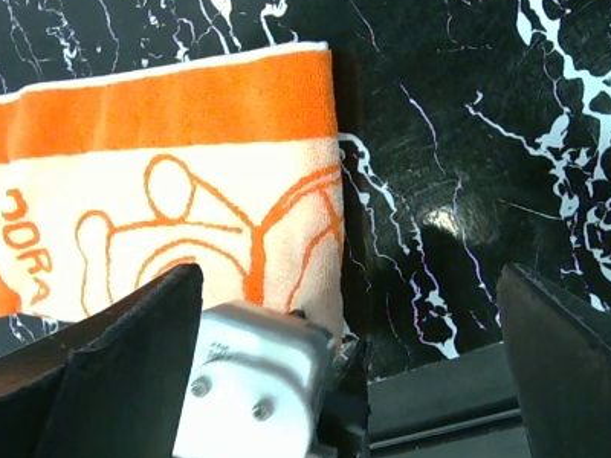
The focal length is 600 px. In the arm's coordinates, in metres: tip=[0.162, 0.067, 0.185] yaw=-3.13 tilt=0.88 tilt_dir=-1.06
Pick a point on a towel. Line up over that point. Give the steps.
Towel: at (72, 190)
Going straight down, the gripper lands at: (530, 203)
Gap right in the image ≈ -0.313 m
Gap up in the image ≈ -0.003 m
Image right, in the arm's axes = (cos(yaw), sin(yaw)) = (cos(-3.13), sin(-3.13)) = (-1.000, -0.012)
Image up, in the arm's axes = (-sin(yaw), cos(yaw)) = (0.012, -1.000)
Move = gap right · image right + gap up · image up = -0.313 · (-1.000, -0.012) + (-0.003) · (0.012, -1.000) = (0.313, 0.007) m
Target = tip + move = (0.162, 0.067) + (0.313, 0.007) = (0.475, 0.074) m
Length of the move = √(0.313² + 0.007²) = 0.313 m
Already lined up (within 0.02 m)? 0.313 ≥ 0.02, so no
